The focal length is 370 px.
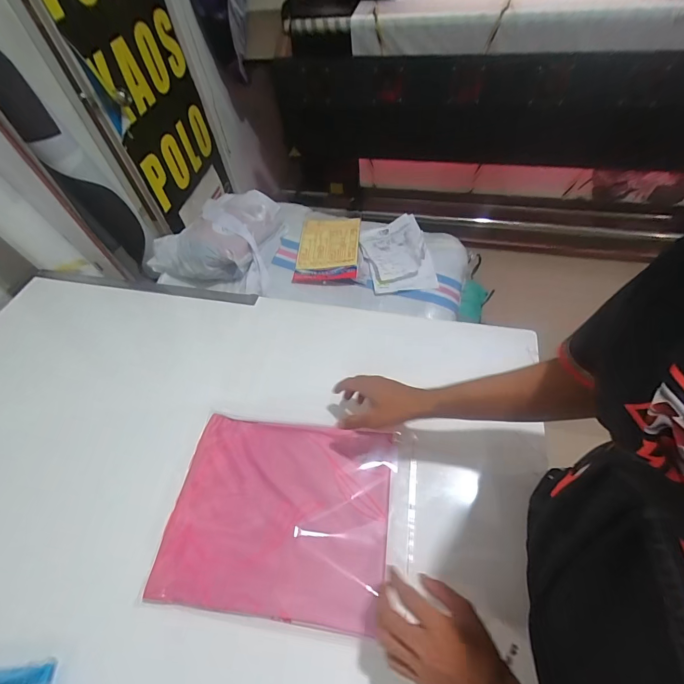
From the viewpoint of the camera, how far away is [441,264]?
0.93 meters

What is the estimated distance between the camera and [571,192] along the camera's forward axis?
160.3 centimetres

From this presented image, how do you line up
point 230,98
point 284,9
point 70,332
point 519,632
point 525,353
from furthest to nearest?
point 230,98, point 284,9, point 70,332, point 525,353, point 519,632

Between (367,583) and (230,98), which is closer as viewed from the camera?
(367,583)

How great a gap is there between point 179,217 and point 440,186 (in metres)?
1.21

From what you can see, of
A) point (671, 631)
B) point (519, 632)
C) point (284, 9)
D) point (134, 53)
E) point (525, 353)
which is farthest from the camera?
point (284, 9)

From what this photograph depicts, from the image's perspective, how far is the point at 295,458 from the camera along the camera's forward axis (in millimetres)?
594

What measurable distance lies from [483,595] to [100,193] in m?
1.37

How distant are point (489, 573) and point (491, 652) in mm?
120

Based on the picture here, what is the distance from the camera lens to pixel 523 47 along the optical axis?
1.29 metres

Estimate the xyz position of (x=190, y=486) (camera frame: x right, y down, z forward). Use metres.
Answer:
(-0.233, 0.222, 0.564)

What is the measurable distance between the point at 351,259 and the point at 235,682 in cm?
82.8

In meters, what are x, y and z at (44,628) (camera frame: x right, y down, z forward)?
(-0.409, 0.394, 0.503)

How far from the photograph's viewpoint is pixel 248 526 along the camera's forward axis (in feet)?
1.76

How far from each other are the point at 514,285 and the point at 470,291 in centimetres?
82.2

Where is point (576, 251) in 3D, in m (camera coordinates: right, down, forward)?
(1.144, -0.442, 1.784)

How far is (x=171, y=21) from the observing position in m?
1.54

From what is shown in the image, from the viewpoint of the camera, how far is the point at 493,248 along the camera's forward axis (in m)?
1.89

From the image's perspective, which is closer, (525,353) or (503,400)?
(503,400)

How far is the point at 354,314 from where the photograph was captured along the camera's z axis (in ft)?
2.58

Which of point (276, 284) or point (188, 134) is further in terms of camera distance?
point (188, 134)

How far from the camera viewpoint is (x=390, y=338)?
2.573ft

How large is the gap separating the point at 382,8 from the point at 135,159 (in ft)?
3.67
